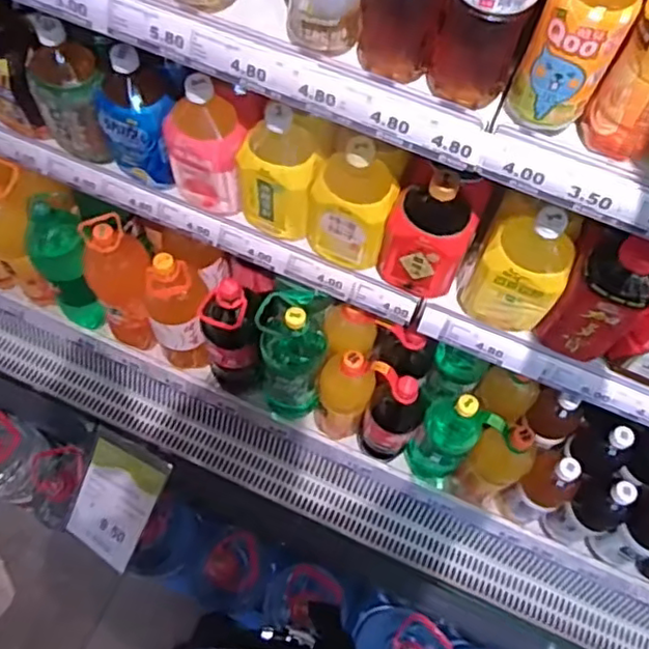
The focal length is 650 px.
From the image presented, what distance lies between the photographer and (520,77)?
20.15 inches

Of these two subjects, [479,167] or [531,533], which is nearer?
[479,167]

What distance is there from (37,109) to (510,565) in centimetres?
102.5

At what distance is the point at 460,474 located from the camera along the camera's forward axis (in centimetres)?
107.1

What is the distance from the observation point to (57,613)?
1.31 m

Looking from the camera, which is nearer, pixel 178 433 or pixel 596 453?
pixel 596 453

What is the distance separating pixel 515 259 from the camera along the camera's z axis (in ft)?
2.30

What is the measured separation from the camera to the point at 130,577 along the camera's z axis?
138.6 cm

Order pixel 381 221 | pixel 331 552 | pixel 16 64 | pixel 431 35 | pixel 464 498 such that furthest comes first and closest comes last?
pixel 331 552 → pixel 464 498 → pixel 16 64 → pixel 381 221 → pixel 431 35

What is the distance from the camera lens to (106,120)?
0.79m

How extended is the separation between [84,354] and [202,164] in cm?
59.6

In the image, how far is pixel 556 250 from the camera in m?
0.69

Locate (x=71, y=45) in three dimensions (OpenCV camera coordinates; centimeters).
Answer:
(-31.4, -34.6, 80.3)

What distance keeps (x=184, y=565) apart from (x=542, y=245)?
3.034 feet

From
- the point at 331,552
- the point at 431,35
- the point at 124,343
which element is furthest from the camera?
the point at 331,552

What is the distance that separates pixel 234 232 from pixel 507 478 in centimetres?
54.1

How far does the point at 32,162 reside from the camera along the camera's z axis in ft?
3.04

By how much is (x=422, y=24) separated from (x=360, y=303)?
15.87 inches

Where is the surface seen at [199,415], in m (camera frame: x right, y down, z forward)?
(-0.234, 0.170, 1.211)

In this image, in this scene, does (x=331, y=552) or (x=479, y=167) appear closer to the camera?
(x=479, y=167)

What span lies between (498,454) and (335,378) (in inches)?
10.59

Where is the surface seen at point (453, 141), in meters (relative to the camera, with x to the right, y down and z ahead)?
(0.112, -0.159, 0.562)

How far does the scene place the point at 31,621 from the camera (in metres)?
1.29
